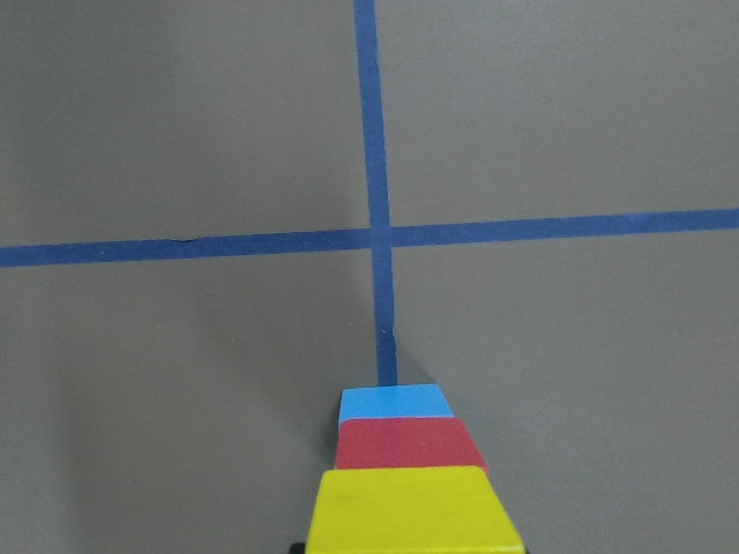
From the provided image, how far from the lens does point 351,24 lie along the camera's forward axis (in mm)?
256

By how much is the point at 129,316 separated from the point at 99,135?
0.294 ft

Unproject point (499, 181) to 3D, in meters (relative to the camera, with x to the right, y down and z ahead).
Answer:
(0.064, -0.048, 0.263)

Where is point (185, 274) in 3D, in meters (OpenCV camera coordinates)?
(-0.091, -0.003, 0.266)

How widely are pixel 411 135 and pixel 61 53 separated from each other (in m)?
0.173

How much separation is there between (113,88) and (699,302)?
30.7 centimetres

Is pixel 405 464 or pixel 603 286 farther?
pixel 603 286

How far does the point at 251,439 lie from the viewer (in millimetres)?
273

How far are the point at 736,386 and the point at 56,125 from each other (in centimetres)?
36.2

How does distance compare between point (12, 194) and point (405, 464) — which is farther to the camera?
point (12, 194)

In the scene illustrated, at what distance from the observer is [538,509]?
10.86 inches

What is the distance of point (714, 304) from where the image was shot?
0.878 ft

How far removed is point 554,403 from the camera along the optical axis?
272 millimetres

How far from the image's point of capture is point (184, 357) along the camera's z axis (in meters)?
0.269

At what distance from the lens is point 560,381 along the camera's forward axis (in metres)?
0.271

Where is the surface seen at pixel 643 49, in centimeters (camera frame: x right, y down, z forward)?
(13.2, -11.1, 25.7)

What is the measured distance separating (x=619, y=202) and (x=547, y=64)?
0.249ft

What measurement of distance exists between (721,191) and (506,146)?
109 mm

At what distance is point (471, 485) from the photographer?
15.4 centimetres

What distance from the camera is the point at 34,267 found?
26.5cm
